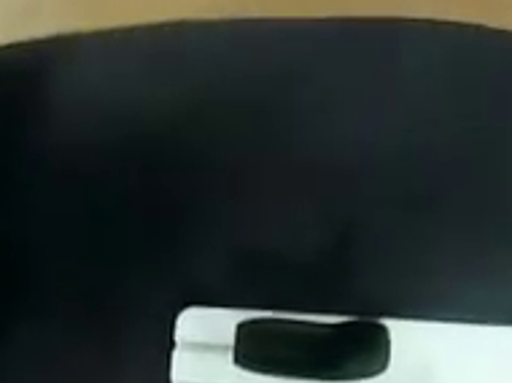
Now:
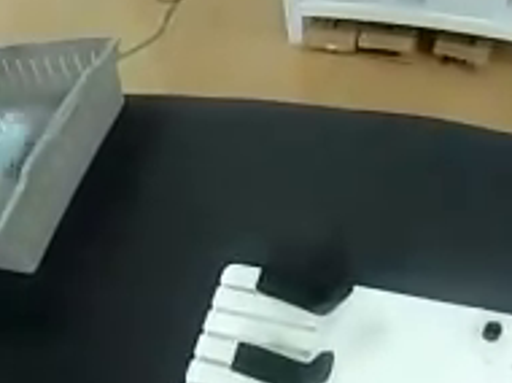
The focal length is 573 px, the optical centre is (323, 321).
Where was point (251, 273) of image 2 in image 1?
[221, 323]
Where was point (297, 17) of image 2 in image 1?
out of view
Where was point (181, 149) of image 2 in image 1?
[76, 122]
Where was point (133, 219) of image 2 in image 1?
[29, 250]
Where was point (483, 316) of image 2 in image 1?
out of view
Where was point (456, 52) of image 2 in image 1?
out of view
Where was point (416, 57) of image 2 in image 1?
out of view
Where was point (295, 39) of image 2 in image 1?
out of view
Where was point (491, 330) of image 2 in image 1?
out of view
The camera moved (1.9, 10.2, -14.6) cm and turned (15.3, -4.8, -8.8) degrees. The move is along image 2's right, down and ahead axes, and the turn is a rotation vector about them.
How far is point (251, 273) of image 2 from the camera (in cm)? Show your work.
In image 1: (221, 323)
Lens distortion: small
Corrected for the turn = (221, 323) rotated by (-15.3, 4.8, 8.8) degrees = (256, 466)
Parallax in y = 466 - 273 = 193 px
Pixels from centre = 466 - 321 = 145 px
Depth = (focal length × move down - pixels from centre × move ahead) / parallax = (573 × 10.2 - 145 × (-14.6)) / 193 = (5844.6 - (-2117)) / 193 = 7961.6 / 193 = 41.3 cm
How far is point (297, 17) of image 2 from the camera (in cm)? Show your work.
In image 1: out of view, so can't triangulate
Estimated depth ≈ 161.7 cm
